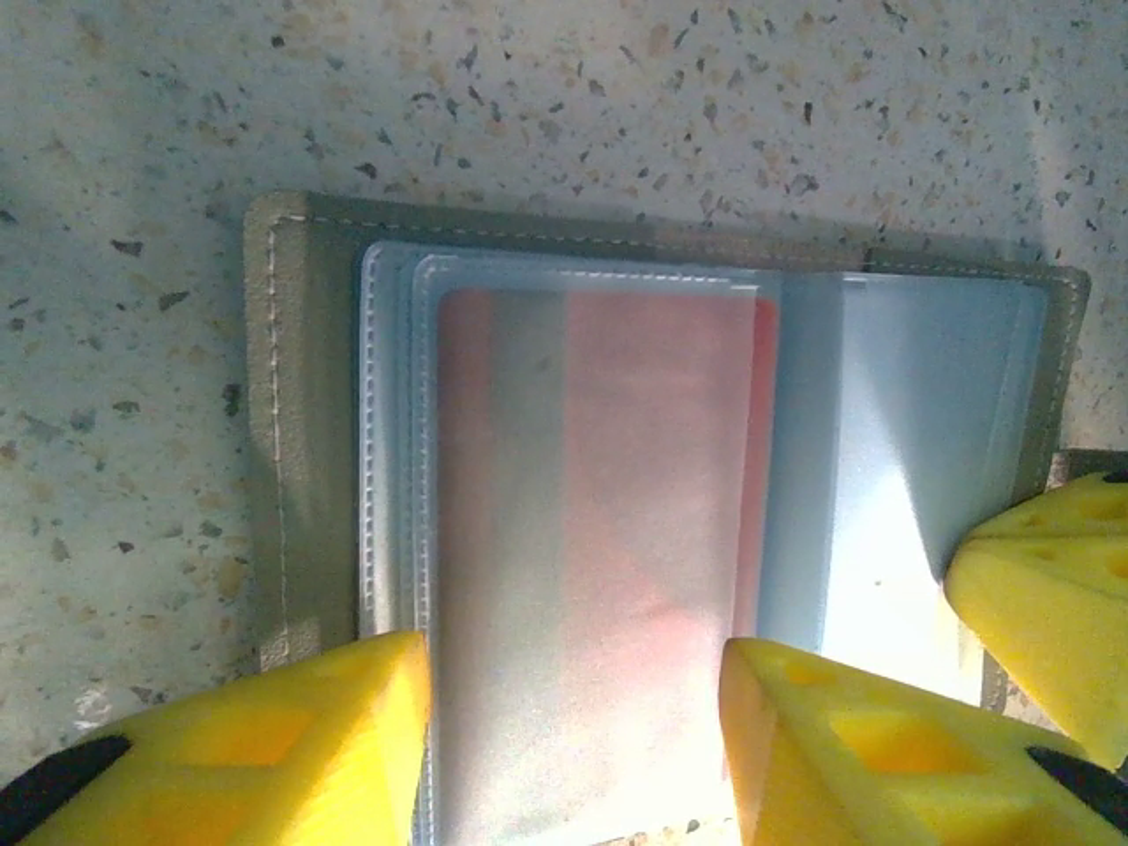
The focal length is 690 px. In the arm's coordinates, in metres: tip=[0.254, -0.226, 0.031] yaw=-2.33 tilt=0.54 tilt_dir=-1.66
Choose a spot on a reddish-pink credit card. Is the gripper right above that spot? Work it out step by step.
Reddish-pink credit card: pixel (653, 441)
Going straight down, the gripper lands at: (540, 637)
Error right in the image ≈ 0.018 m
Error up in the image ≈ 0.029 m
Image right, in the arm's axes = (cos(yaw), sin(yaw)) = (cos(-2.33), sin(-2.33)) = (-0.688, -0.725)
Image up, in the arm's axes = (-sin(yaw), cos(yaw)) = (0.725, -0.688)
Move = error right × image right + error up × image up = 0.018 × (-0.688, -0.725) + 0.029 × (0.725, -0.688) = (0.009, -0.033) m
Goal = tip + move = (0.254, -0.226) + (0.009, -0.033) = (0.263, -0.259) m
Length of the move = √(0.009² + (-0.033)²) = 0.034 m
Lined up (within 0.02 m)? 0.034 ≥ 0.02, so no
